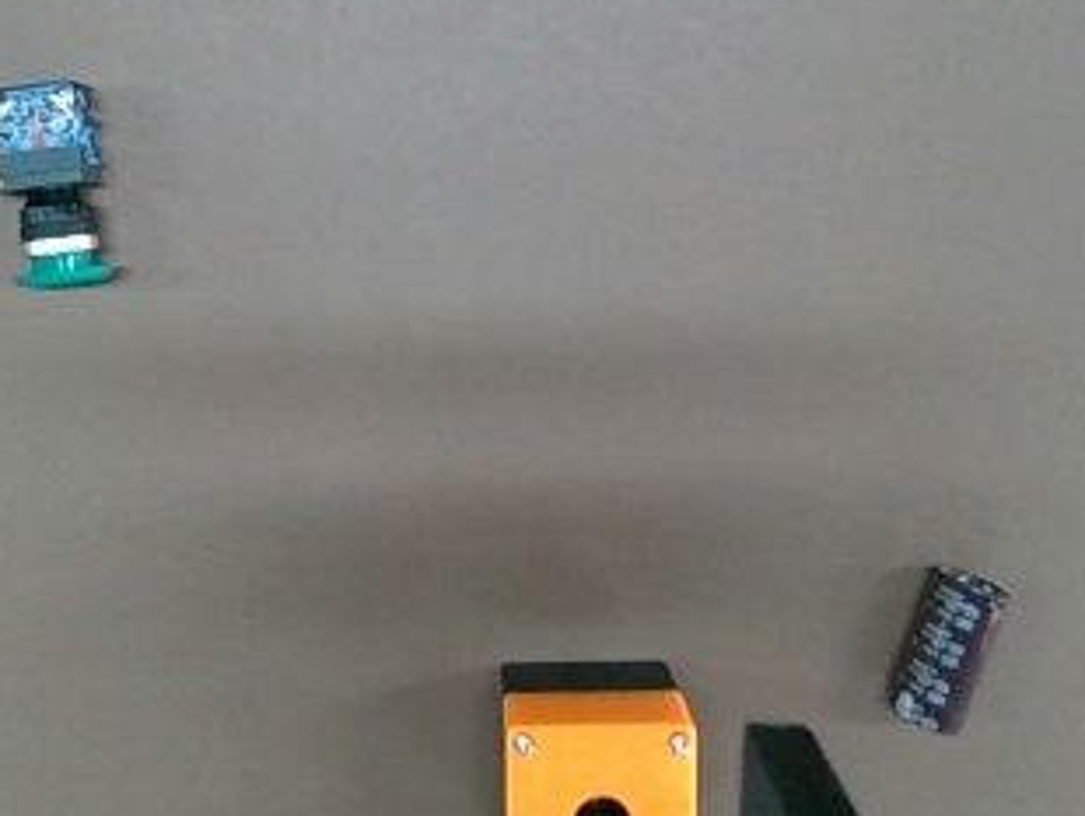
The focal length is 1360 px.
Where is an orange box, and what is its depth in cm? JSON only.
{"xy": [596, 733], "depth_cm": 51.1}
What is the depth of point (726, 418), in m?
0.558
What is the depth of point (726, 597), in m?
0.566
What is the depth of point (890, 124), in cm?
54.6
